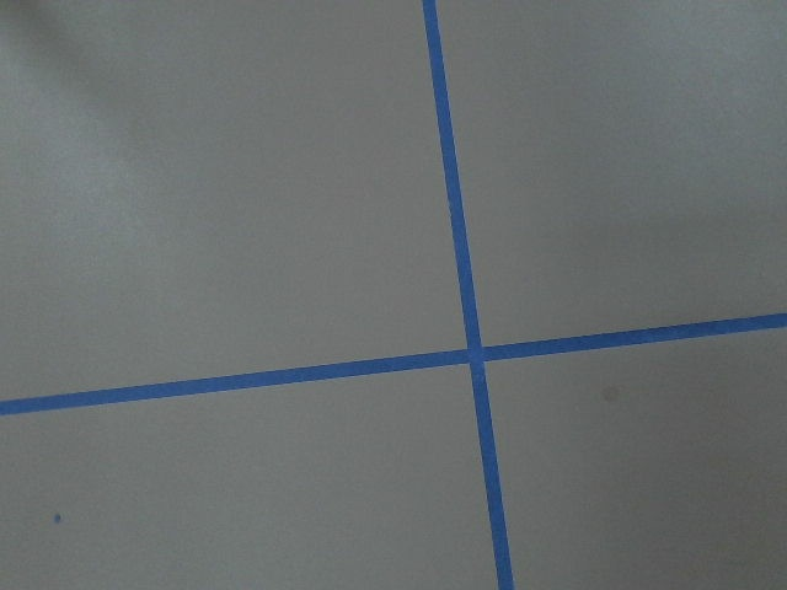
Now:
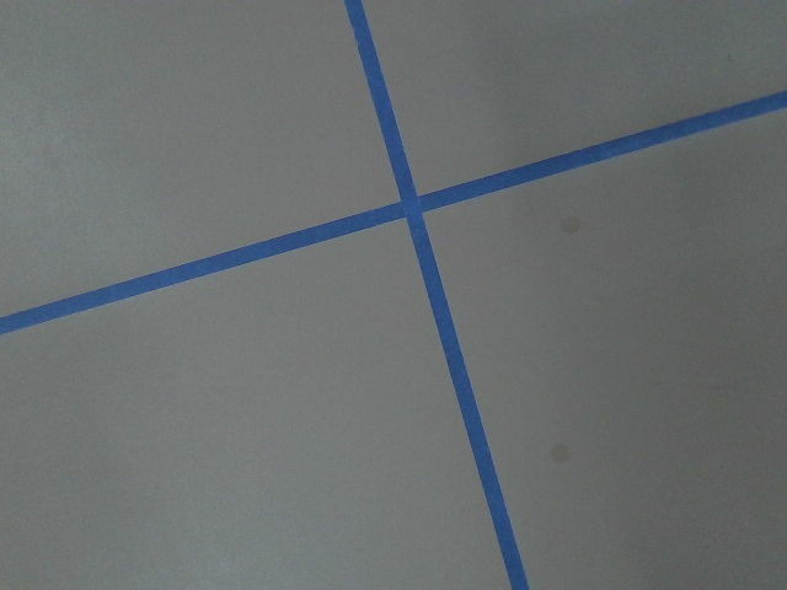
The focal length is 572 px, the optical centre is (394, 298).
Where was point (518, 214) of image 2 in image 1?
[566, 377]
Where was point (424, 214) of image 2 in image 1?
[485, 363]
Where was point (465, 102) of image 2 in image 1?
[533, 276]
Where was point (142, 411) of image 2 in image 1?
[213, 492]
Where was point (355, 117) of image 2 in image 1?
[440, 273]
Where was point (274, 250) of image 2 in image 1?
[353, 371]
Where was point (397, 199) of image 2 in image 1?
[464, 347]
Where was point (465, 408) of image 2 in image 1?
[496, 542]
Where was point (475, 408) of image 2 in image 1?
[505, 543]
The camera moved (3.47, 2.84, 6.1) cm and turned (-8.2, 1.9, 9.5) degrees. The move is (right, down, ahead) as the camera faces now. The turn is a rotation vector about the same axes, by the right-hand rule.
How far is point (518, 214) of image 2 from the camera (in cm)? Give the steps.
In image 1: (566, 377)
Lens distortion: small
Corrected for the turn = (566, 377) rotated by (8.2, -1.9, -9.5) degrees = (548, 267)
Shift in y = 267 - 214 = 53 px
Pixels from centre = 267 - 298 = -31 px
Depth = (focal length * move down - pixels from centre * move ahead) / shift = (572 * 2.84 - (-31) * 6.1) / 53 = (1624.48 - (-189.1)) / 53 = 1813.58 / 53 = 34.2 cm
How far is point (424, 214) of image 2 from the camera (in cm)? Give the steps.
In image 1: (485, 363)
Lens distortion: small
Corrected for the turn = (485, 363) rotated by (8.2, -1.9, -9.5) degrees = (468, 267)
Shift in y = 267 - 214 = 53 px
Pixels from centre = 267 - 298 = -31 px
Depth = (focal length * move down - pixels from centre * move ahead) / shift = (572 * 2.84 - (-31) * 6.1) / 53 = (1624.48 - (-189.1)) / 53 = 1813.58 / 53 = 34.2 cm
